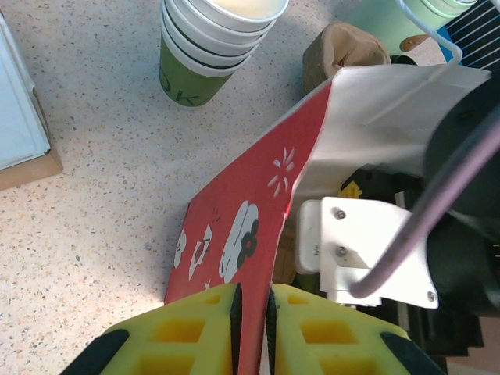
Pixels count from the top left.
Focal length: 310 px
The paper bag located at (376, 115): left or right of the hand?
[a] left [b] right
[b]
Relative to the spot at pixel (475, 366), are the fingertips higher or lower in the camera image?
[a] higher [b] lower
[a]
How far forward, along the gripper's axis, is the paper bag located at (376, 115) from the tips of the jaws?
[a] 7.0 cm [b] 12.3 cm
[a]
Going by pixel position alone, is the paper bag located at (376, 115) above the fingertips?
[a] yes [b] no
[a]
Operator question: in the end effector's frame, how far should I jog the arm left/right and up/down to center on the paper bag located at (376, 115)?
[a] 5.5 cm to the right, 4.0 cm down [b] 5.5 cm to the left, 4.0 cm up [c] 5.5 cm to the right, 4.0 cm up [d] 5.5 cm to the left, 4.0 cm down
[c]
